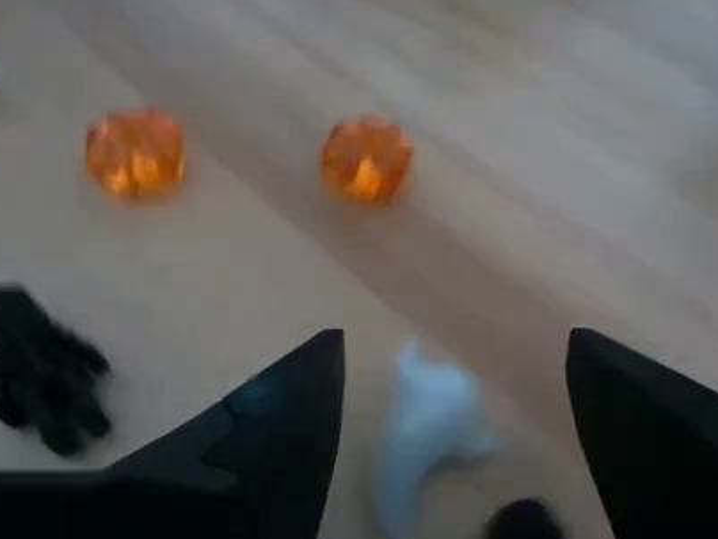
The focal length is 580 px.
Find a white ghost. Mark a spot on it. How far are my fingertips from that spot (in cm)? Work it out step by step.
Where the fingertips would meet: at (462, 346), depth ≈ 10.9 cm
White ghost: at (438, 431), depth ≈ 11.1 cm
Forward = object depth - fingertip depth = 11.1 - 10.9 = 0.2 cm
Right of the fingertips ≈ -0.4 cm
Down from the fingertips ≈ 1.7 cm
Distance = √(forward² + right² + down²) = √(0.2² + (-0.4)² + 1.7²) = 1.8 cm
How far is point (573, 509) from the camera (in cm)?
10.8
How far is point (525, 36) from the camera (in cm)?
19.9
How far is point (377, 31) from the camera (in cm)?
19.2
